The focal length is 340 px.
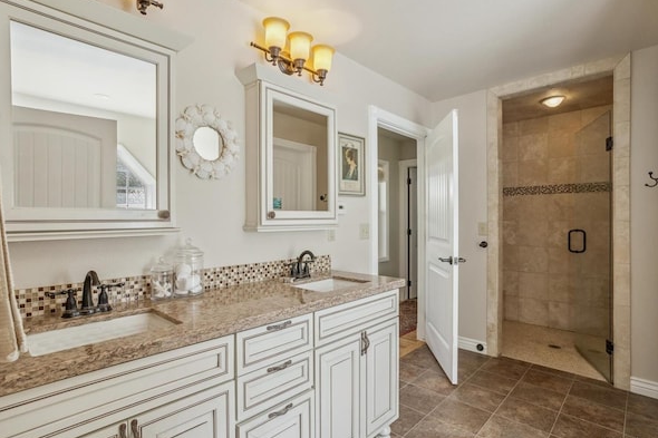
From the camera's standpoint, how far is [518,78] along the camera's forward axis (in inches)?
114

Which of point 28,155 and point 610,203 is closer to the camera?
point 28,155

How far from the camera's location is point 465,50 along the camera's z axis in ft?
7.77

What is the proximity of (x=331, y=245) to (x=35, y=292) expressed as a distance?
158 centimetres

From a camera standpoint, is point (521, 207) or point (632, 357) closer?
point (632, 357)

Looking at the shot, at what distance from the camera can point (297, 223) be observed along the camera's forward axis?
192 cm

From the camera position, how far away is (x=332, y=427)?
1.60 m

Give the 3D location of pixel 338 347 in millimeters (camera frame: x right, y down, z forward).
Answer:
(42, 601, 1608)

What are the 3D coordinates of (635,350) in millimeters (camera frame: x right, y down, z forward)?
(2147, 924, 2467)

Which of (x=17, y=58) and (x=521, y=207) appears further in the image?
(x=521, y=207)

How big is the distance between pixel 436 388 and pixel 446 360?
0.23m

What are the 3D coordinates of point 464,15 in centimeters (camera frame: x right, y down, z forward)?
(76, -115, 193)

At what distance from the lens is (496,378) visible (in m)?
2.66

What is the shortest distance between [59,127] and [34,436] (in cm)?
97

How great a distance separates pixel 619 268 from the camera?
2519 mm

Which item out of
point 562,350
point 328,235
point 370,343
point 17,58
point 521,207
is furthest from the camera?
point 521,207

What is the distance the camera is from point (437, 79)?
2.87 m

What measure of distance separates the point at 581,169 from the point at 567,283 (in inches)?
49.6

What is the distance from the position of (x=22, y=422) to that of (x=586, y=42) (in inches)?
130

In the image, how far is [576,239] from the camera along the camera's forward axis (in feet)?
12.0

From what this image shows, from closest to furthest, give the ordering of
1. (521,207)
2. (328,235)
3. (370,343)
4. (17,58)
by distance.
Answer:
(17,58) → (370,343) → (328,235) → (521,207)

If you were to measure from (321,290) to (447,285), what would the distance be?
111 centimetres

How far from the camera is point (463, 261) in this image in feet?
9.54
